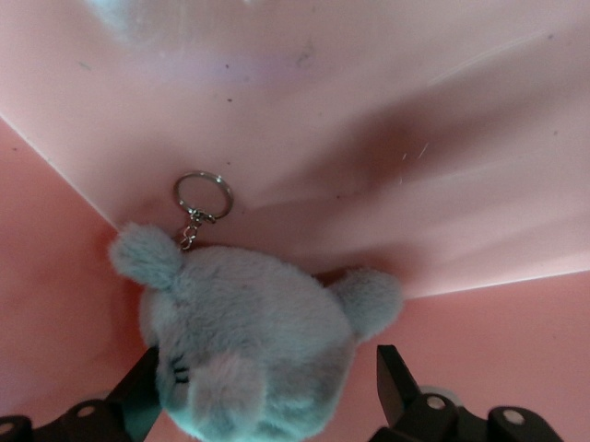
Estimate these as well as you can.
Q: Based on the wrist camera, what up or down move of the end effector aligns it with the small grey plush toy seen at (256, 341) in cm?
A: 2.0 up
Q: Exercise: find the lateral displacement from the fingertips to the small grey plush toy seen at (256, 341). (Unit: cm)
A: 0.4 to the left
